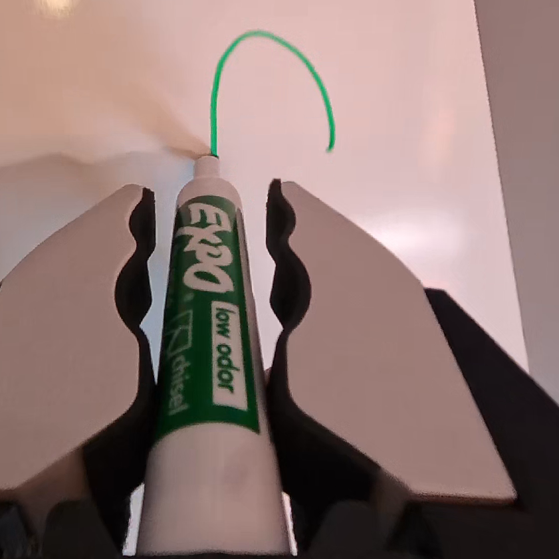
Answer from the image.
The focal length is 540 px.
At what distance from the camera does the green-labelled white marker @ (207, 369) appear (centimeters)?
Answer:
7.9 centimeters
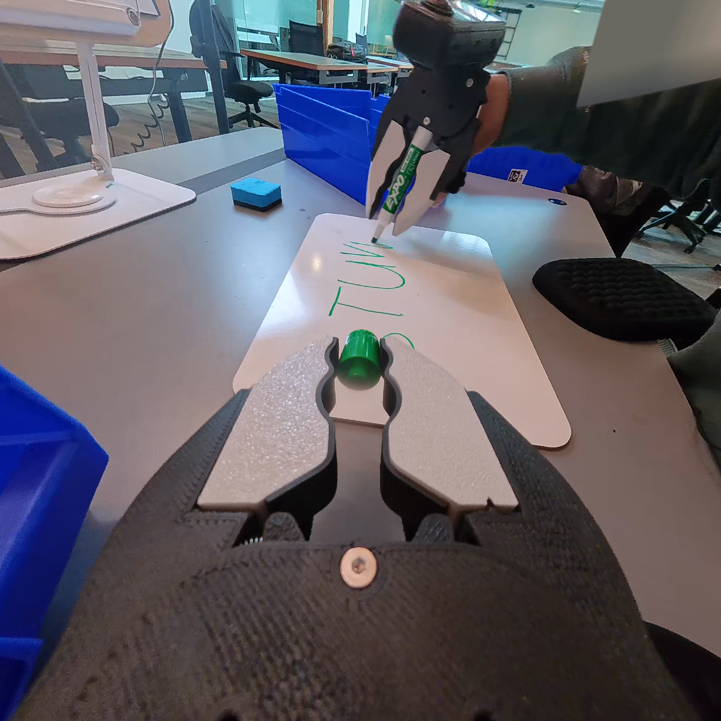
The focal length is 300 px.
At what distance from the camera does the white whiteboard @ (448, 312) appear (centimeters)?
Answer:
28.6 centimeters
